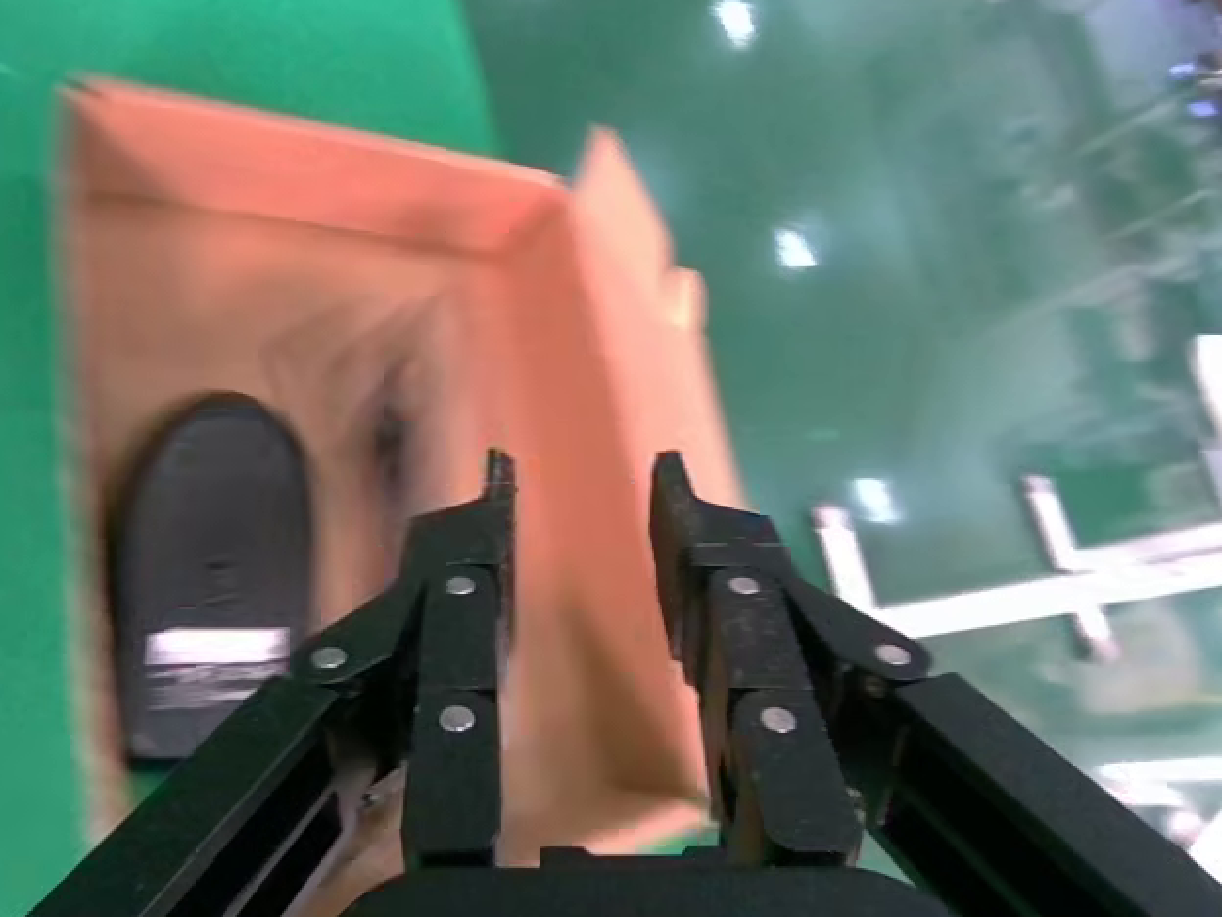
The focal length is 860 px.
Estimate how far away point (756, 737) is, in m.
0.08
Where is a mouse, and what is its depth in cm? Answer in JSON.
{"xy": [208, 573], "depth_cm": 24.3}
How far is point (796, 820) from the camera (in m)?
0.07
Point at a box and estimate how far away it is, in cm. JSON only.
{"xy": [341, 198], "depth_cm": 30.5}
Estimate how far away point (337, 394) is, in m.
0.30
